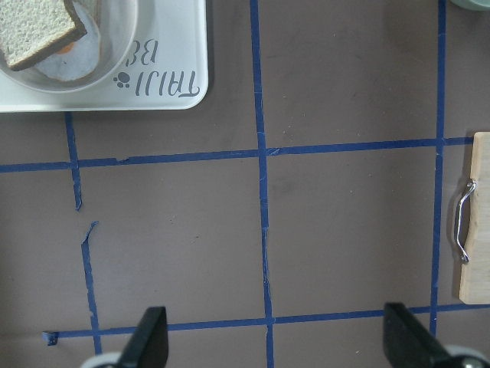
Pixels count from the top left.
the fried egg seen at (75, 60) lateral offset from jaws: 22.3 centimetres left
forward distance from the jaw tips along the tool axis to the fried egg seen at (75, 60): 29.7 centimetres
